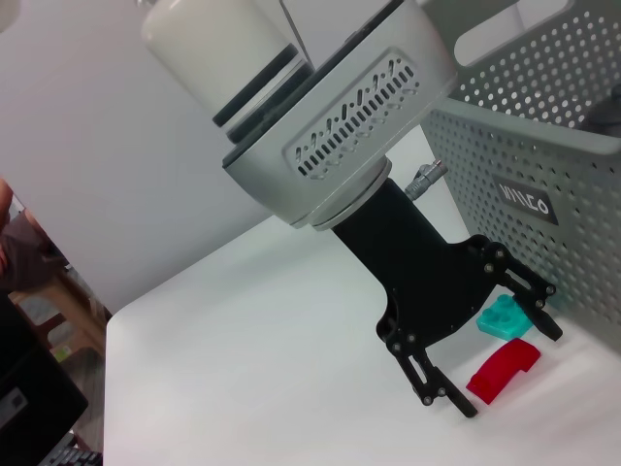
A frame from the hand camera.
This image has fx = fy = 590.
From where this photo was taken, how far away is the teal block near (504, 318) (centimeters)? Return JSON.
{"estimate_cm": 39.9}
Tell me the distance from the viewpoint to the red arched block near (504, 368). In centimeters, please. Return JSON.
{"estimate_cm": 36.2}
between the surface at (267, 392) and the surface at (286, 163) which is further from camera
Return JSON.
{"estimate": "surface at (267, 392)"}
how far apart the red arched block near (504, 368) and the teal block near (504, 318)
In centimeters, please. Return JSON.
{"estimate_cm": 4.6}
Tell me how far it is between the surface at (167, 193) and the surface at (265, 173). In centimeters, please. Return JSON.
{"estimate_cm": 49.7}
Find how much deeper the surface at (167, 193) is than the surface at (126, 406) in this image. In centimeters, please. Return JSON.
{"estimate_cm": 18.6}
